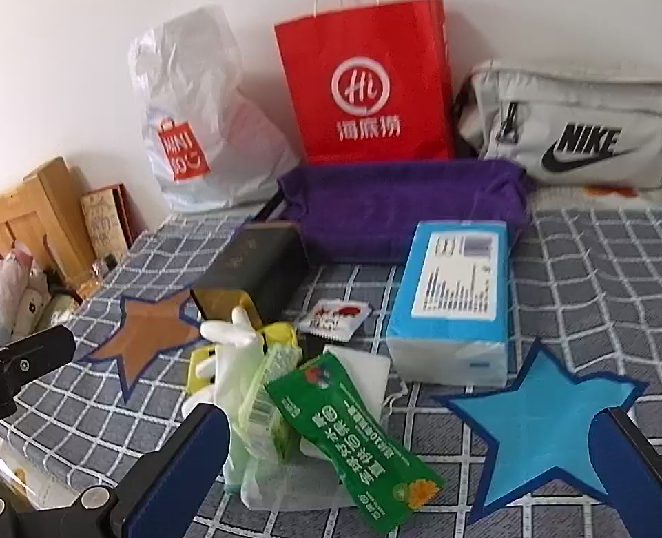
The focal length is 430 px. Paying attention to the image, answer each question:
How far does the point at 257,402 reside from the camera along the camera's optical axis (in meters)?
0.266

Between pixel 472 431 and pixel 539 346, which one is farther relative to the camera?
pixel 539 346

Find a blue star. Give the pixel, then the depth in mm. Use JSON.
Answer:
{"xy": [539, 424], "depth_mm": 262}

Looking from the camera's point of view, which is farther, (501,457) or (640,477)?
(501,457)

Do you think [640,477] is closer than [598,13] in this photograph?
Yes

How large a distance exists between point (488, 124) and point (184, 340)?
0.490m

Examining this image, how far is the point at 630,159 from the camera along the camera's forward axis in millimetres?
466

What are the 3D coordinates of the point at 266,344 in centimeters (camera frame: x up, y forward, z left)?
(-6.6, 36.9, 5.8)

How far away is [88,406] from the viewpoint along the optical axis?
0.392 metres

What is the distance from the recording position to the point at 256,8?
64.1cm

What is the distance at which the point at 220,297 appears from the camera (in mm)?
407

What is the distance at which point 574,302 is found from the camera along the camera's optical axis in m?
0.349

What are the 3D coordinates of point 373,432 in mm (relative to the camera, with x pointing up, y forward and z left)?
(-106, 259, -25)

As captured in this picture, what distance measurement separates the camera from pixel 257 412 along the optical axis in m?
0.262

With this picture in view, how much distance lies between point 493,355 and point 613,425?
20.7 cm

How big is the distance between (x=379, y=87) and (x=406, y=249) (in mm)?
264

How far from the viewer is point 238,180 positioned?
0.645m

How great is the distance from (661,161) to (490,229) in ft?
1.136
